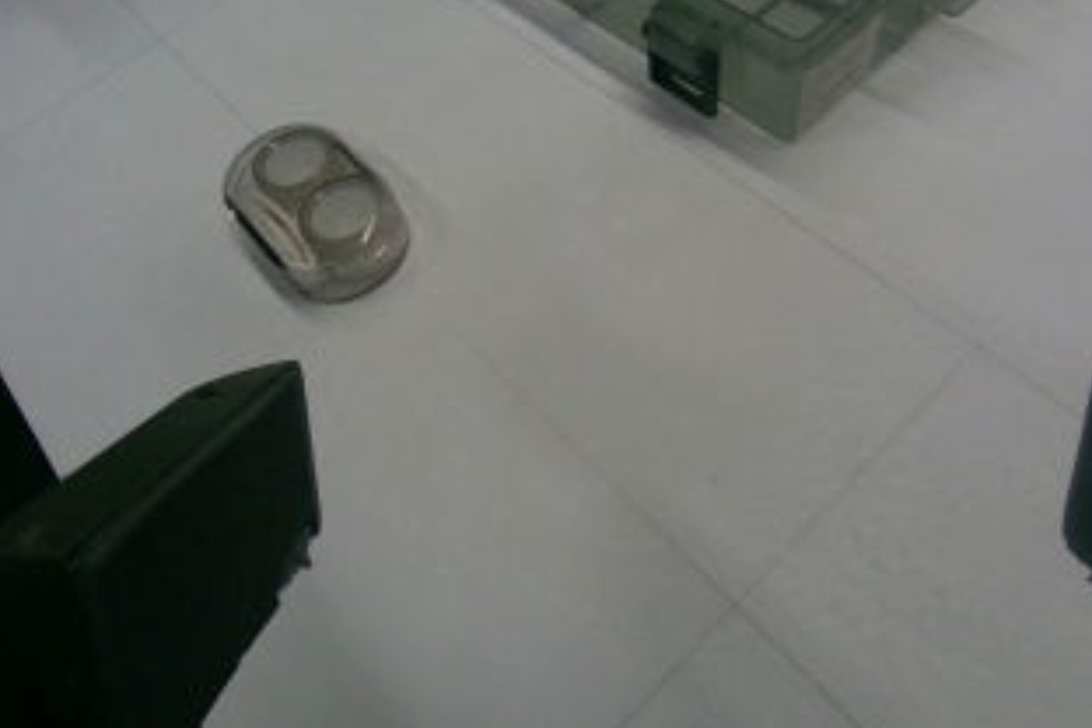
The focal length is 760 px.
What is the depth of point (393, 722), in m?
0.172
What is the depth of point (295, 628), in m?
0.184
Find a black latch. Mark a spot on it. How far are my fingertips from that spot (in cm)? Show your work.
Where the fingertips would meet: pixel (678, 393), depth ≈ 11.2 cm
Black latch: pixel (684, 40), depth ≈ 22.2 cm
Ahead = object depth - fingertip depth = 22.2 - 11.2 = 11.0 cm
Right of the fingertips ≈ 1.0 cm
Down from the fingertips ≈ -9.7 cm
Straight-line distance = √(ahead² + right² + down²) = √(11.0² + 1.0² + (-9.7)²) = 14.7 cm
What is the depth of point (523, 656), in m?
0.175
